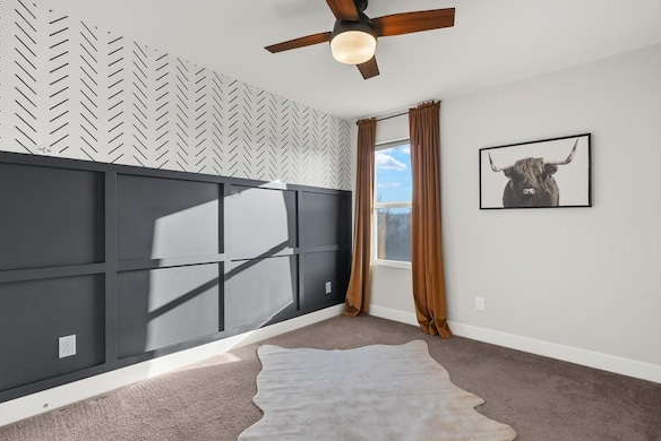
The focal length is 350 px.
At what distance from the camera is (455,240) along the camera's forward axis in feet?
11.5

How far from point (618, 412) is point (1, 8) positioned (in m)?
4.32

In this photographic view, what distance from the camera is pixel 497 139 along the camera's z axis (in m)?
3.24

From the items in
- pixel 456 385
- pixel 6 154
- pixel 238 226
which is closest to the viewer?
pixel 6 154

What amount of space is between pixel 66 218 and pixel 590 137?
151 inches

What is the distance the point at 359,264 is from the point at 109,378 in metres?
2.65

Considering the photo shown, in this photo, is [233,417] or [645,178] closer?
[233,417]

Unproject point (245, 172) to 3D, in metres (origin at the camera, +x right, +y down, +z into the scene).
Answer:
(-0.80, -0.45, 3.26)

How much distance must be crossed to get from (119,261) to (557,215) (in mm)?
3442

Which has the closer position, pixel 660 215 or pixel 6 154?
pixel 6 154

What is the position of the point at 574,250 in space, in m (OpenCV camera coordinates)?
(2.00, 0.25, 2.82)

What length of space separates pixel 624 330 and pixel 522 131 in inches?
70.0

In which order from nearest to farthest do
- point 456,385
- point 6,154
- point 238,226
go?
1. point 6,154
2. point 456,385
3. point 238,226

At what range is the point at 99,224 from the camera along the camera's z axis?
2.36m

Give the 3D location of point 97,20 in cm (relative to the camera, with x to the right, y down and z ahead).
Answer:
(-152, -130, 228)

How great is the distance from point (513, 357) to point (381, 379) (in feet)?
4.06

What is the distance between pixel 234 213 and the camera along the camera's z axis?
3170 millimetres

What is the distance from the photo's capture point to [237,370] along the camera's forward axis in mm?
2682

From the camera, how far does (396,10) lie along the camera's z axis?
2124 mm

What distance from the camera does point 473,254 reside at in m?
3.39

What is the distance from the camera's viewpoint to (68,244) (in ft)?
7.33

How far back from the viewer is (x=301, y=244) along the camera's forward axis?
3.80 meters

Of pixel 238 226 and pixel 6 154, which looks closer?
pixel 6 154
